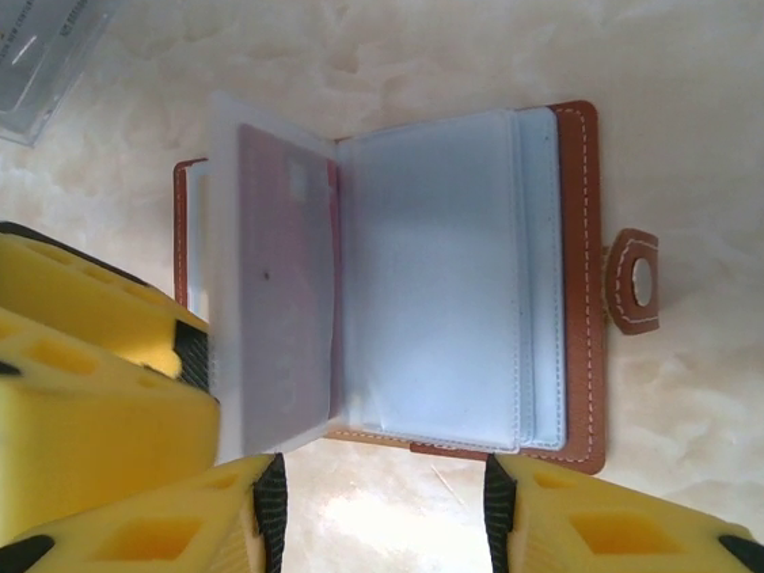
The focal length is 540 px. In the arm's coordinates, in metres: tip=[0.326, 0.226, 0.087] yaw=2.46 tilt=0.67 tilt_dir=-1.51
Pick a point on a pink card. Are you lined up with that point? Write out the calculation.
Pink card: pixel (281, 306)
Going straight down, the gripper lands at: (496, 407)
Error right in the picture ≈ -0.053 m
Error up in the picture ≈ 0.029 m
Picture right, in the arm's axes = (cos(yaw), sin(yaw)) = (cos(2.46), sin(2.46)) = (-0.777, 0.630)
Picture up, in the arm's axes = (-sin(yaw), cos(yaw)) = (-0.630, -0.777)
Move = error right · picture right + error up · picture up = -0.053 · (-0.777, 0.630) + 0.029 · (-0.630, -0.777) = (0.023, -0.056) m
New position = tip + move = (0.326, 0.226) + (0.023, -0.056) = (0.349, 0.170) m
Length of the move = √(0.023² + (-0.056)²) = 0.061 m
Lined up (within 0.02 m)? 0.061 ≥ 0.02, so no
